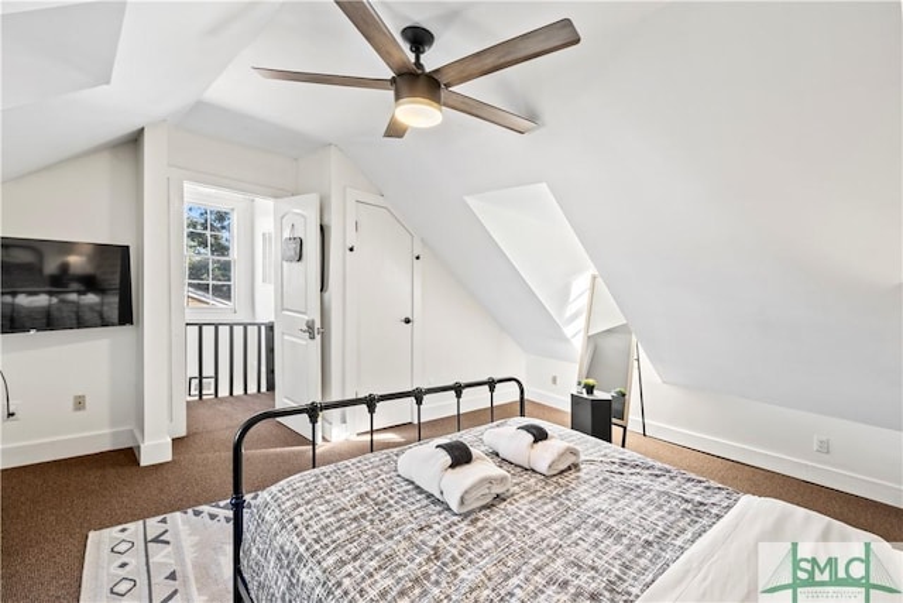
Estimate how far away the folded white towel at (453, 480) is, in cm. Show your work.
Opposite edges: (411, 445), (492, 501)
Physical span ≈ 33.6 cm
Apparent span = sqrt((492 - 411)^2 + (501 - 445)^2) = 98 px
Focal length ≈ 430 px
Depth = focal length * physical span / apparent span = 430 * 33.6 / 98 = 147.4 cm
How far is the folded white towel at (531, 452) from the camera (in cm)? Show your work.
Opposite edges: (487, 429), (579, 463)
Physical span ≈ 39.1 cm
Apparent span = sqrt((579 - 487)^2 + (463 - 429)^2) = 98 px
Depth = focal length * physical span / apparent span = 430 * 39.1 / 98 = 171.6 cm
